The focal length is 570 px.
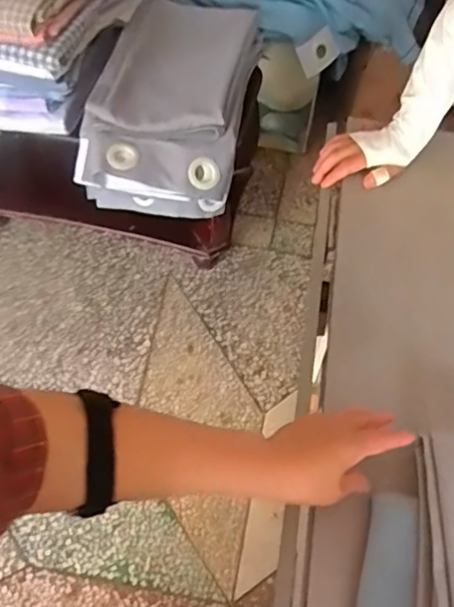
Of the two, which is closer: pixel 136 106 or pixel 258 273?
pixel 136 106

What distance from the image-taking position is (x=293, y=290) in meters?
1.797

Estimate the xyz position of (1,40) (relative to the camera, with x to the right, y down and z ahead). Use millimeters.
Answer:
(-465, -543, 1197)

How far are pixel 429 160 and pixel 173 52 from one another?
0.798 m

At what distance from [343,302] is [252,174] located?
55.26 inches

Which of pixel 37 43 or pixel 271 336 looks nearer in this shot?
pixel 37 43

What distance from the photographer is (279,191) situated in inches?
81.05

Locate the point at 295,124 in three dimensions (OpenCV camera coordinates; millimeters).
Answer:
(263, -691, 2198)

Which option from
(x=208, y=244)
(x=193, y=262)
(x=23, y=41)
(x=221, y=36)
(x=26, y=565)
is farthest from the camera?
(x=193, y=262)

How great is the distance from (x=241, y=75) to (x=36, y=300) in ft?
2.884

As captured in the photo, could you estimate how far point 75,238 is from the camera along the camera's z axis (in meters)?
1.903

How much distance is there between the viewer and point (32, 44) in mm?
1190

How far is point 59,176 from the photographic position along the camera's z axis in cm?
161.0

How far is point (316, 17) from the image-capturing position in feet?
5.990

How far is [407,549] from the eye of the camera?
54.0 centimetres

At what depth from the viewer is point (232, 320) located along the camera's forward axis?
5.646 feet

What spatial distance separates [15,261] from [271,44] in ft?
3.529

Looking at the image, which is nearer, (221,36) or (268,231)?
(221,36)

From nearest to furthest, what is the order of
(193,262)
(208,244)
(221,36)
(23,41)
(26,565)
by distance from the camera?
(23,41), (26,565), (221,36), (208,244), (193,262)

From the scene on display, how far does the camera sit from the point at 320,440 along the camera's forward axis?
1.671ft

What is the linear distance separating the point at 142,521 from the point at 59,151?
987 mm

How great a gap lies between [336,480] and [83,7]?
1.202 metres

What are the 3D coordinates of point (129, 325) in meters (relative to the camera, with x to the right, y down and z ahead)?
(-0.287, 0.065, 1.701)
